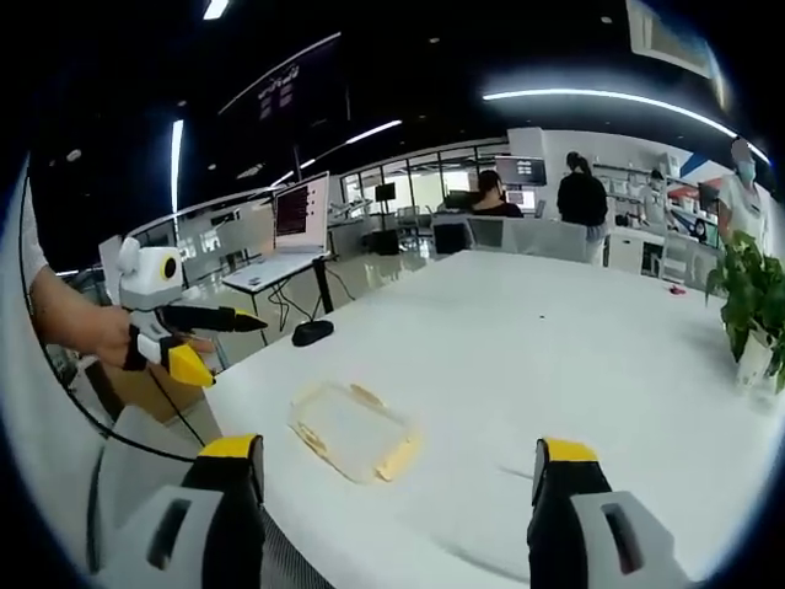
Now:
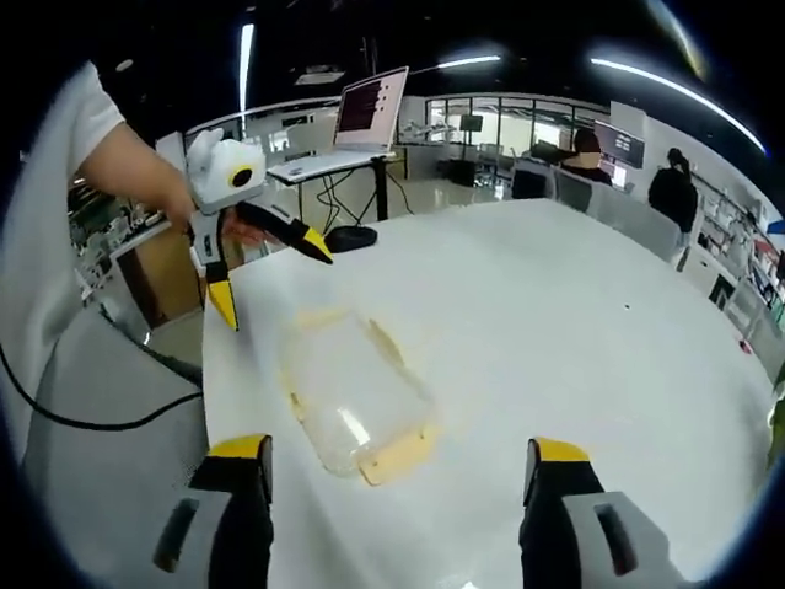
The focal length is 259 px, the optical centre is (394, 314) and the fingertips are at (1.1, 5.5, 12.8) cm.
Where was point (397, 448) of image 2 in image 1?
[398, 453]
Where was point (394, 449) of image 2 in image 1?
[396, 454]
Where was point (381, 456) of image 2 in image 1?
[388, 461]
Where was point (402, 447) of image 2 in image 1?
[401, 451]
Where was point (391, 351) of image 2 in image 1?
[371, 399]
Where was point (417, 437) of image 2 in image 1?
[405, 442]
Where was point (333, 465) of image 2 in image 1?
[358, 477]
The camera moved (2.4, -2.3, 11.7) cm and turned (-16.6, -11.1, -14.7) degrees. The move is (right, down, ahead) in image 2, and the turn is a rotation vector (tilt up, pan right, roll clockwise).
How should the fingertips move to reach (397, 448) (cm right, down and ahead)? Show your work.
Match in image 1: (398, 453)
Lens distortion: too large to triangulate
Depth ~ 17.7 cm
Right of the camera ~ 0.2 cm
Down from the camera ~ 10.0 cm
From the fingertips = (right, down, depth) - fingertips = (0.2, 10.0, 17.7) - (1.1, 5.5, 12.8) = (-0.9, 4.5, 4.9) cm
Between the fingers? no
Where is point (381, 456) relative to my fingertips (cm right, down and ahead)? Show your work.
Match in image 1: (388, 461)
Lens distortion: large, but it has little effect on this depth
With the camera's turn undone = (388, 461) rotated by (16.6, 11.1, 14.7) degrees = (412, 375)
Shift in y = 375 - 456 = -81 px
Pixels from centre = 375 - 314 = 61 px
Depth = (focal length * move down - pixels from centre * move ahead) / shift = (259 * (-2.3) - 61 * 11.7) / (-81) = (-595.7 - 713.7) / (-81) = -1309.4 / (-81) = 16.2 cm
Right of the camera ~ -0.9 cm
Down from the camera ~ 9.9 cm
From the fingertips = (right, down, depth) - fingertips = (-0.9, 9.9, 16.2) - (1.1, 5.5, 12.8) = (-2.0, 4.4, 3.4) cm
Between the fingers? no
